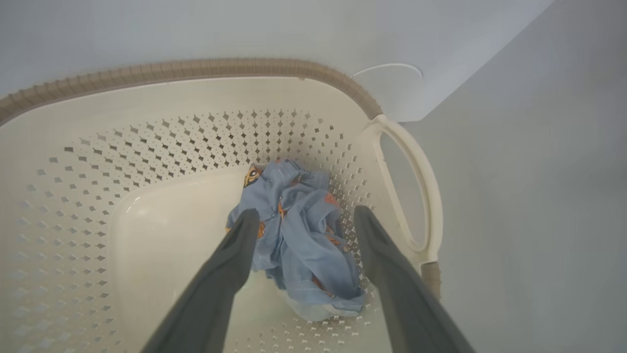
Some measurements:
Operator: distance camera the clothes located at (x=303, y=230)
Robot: 6.5 inches
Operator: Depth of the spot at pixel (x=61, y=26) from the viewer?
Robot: 4.7 inches
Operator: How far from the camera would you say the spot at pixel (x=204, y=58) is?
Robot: 6.4 inches
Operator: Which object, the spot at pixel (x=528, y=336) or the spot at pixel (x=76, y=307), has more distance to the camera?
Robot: the spot at pixel (x=528, y=336)
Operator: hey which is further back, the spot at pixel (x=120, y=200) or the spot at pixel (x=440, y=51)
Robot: the spot at pixel (x=120, y=200)
